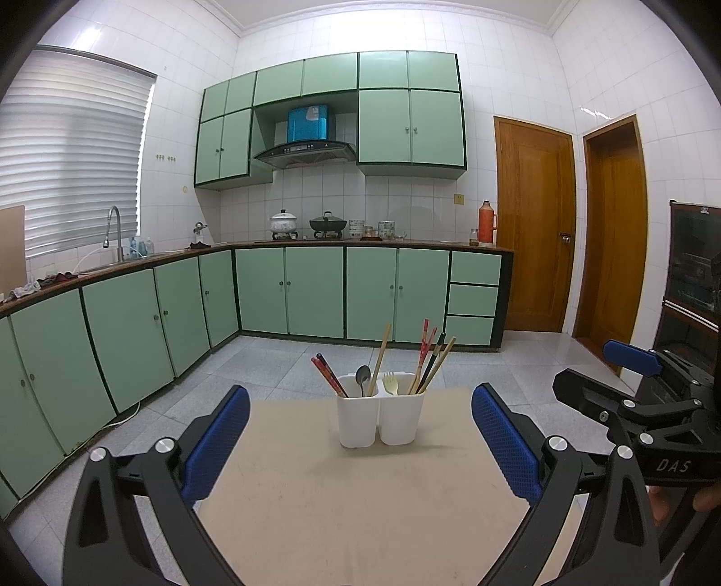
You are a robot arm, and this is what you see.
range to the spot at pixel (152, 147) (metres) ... 1.44
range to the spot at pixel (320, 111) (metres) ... 1.83
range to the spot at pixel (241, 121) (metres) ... 1.80
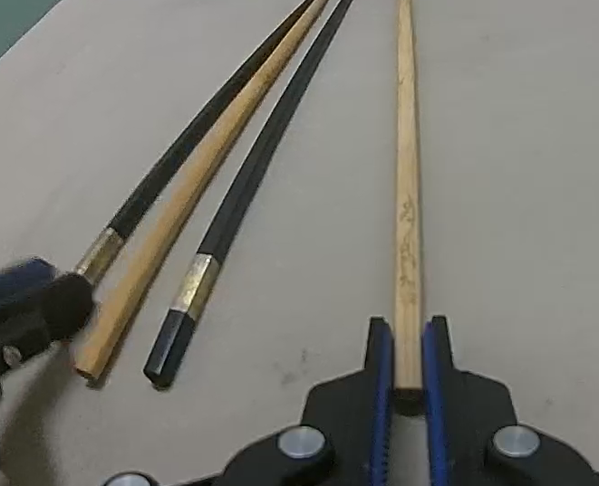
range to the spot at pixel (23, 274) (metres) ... 0.16
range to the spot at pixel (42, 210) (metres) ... 0.22
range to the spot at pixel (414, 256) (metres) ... 0.14
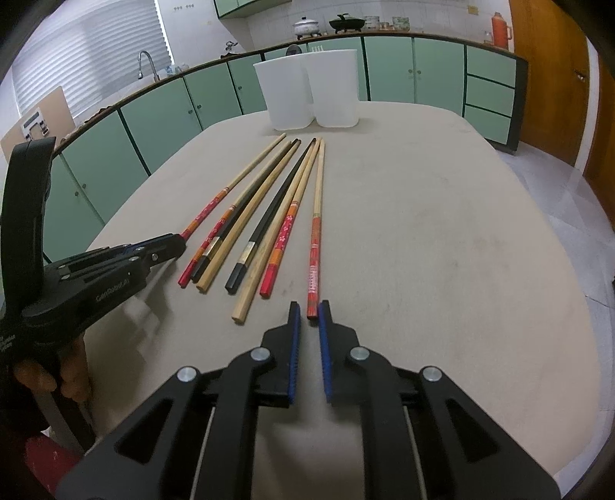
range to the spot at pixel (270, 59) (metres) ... 1.54
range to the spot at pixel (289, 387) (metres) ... 0.07
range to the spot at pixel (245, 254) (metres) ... 0.16
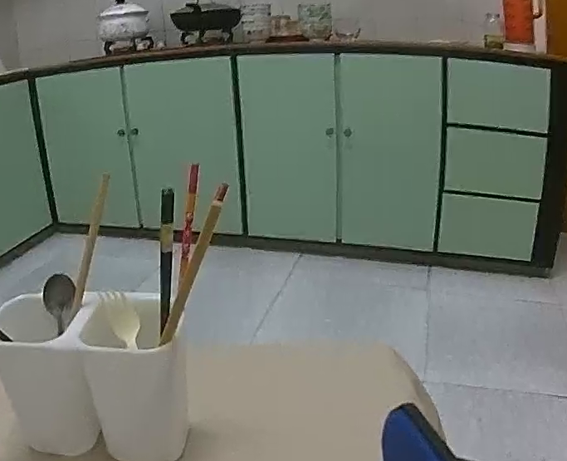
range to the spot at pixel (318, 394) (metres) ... 0.45
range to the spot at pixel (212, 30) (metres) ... 1.98
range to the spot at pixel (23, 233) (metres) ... 1.99
